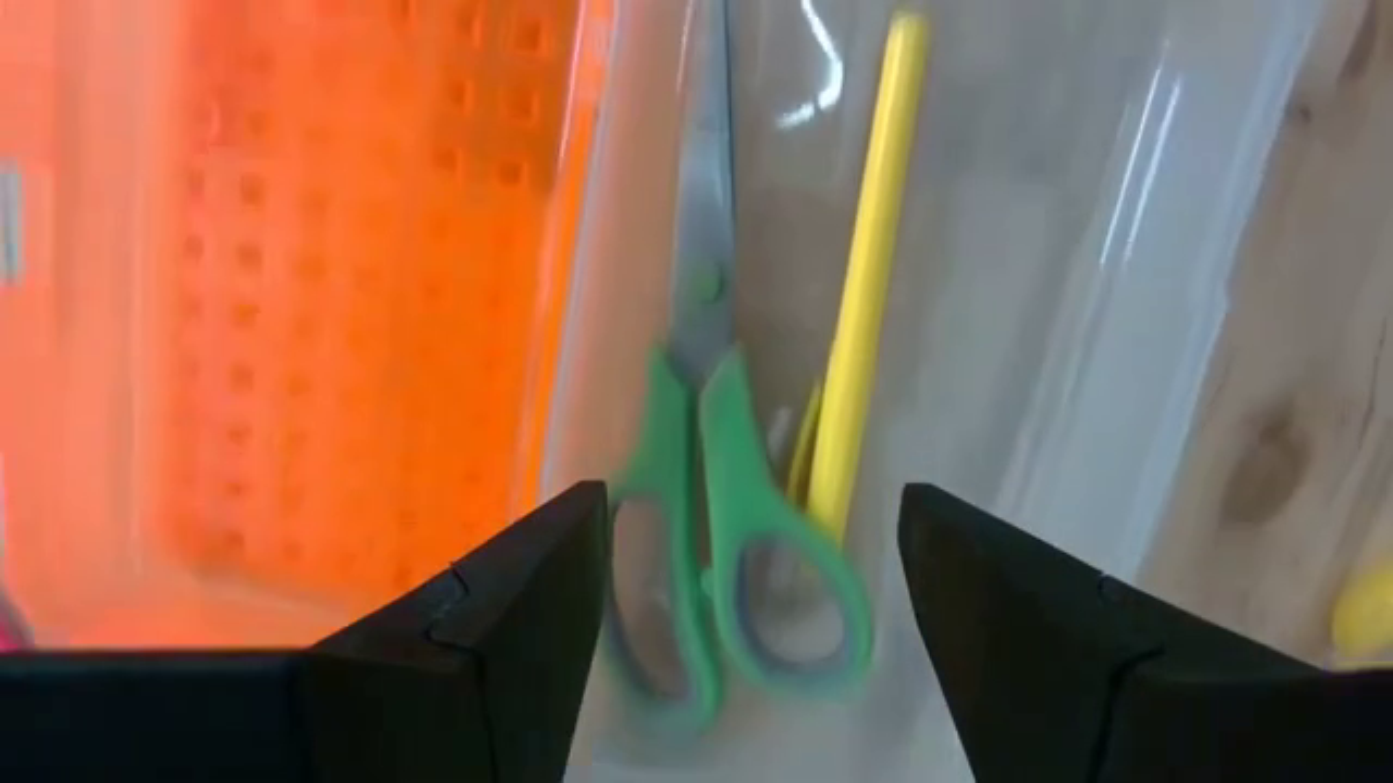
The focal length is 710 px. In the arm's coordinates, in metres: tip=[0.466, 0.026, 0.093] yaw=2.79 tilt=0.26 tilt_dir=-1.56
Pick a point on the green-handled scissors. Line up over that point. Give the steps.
Green-handled scissors: pixel (741, 483)
Spot straight below the gripper: (768, 445)
Error right in the picture ≈ -0.007 m
Error up in the picture ≈ -0.010 m
Picture right, in the arm's axes = (cos(yaw), sin(yaw)) = (cos(2.79), sin(2.79)) = (-0.939, 0.344)
Picture up, in the arm's axes = (-sin(yaw), cos(yaw)) = (-0.344, -0.939)
Move = error right × picture right + error up × picture up = -0.007 × (-0.939, 0.344) + (-0.010) × (-0.344, -0.939) = (0.010, 0.007) m
Goal = tip + move = (0.466, 0.026) + (0.010, 0.007) = (0.476, 0.033) m
Length of the move = √(0.010² + 0.007²) = 0.012 m
Lined up to begin with (within 0.02 m)? 0.012 < 0.02, so yes
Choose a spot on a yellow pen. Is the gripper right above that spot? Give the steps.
Yellow pen: pixel (865, 259)
Spot straight below the gripper: (768, 445)
Error right in the picture ≈ 0.023 m
Error up in the picture ≈ 0.045 m
Picture right, in the arm's axes = (cos(yaw), sin(yaw)) = (cos(2.79), sin(2.79)) = (-0.939, 0.344)
Picture up, in the arm's axes = (-sin(yaw), cos(yaw)) = (-0.344, -0.939)
Move = error right × picture right + error up × picture up = 0.023 × (-0.939, 0.344) + 0.045 × (-0.344, -0.939) = (-0.037, -0.034) m
Goal = tip + move = (0.466, 0.026) + (-0.037, -0.034) = (0.429, -0.008) m
Length of the move = √((-0.037)² + (-0.034)²) = 0.050 m
Lined up (within 0.02 m)? 0.050 ≥ 0.02, so no
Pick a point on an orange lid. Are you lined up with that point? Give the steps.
Orange lid: pixel (327, 305)
Spot straight below the gripper: (768, 445)
Error right in the picture ≈ -0.119 m
Error up in the picture ≈ 0.035 m
Picture right, in the arm's axes = (cos(yaw), sin(yaw)) = (cos(2.79), sin(2.79)) = (-0.939, 0.344)
Picture up, in the arm's axes = (-sin(yaw), cos(yaw)) = (-0.344, -0.939)
Move = error right × picture right + error up × picture up = -0.119 × (-0.939, 0.344) + 0.035 × (-0.344, -0.939) = (0.100, -0.074) m
Goal = tip + move = (0.466, 0.026) + (0.100, -0.074) = (0.566, -0.048) m
Length of the move = √(0.100² + (-0.074)²) = 0.124 m
Lined up (within 0.02 m)? 0.124 ≥ 0.02, so no
